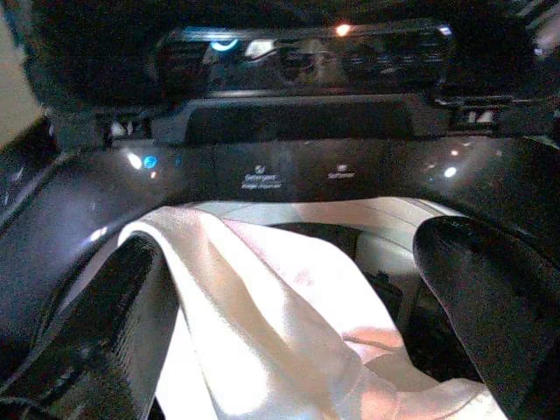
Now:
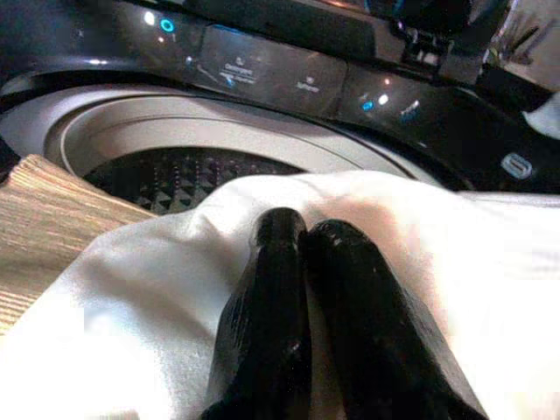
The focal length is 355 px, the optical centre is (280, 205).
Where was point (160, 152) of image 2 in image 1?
hidden
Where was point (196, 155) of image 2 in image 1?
hidden
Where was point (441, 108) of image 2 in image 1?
[508, 163]
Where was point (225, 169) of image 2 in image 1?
hidden
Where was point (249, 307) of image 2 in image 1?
on the gripper
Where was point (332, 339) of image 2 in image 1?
on the gripper
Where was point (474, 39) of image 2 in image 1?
[543, 88]
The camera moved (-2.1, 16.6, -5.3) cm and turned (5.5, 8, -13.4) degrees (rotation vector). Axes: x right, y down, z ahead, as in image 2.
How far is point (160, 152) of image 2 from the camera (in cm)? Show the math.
Same point in image 1: hidden, so can't triangulate
Depth: about 48.4 cm
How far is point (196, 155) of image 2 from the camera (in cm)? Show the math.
Same point in image 1: hidden, so can't triangulate
Depth: about 50.4 cm
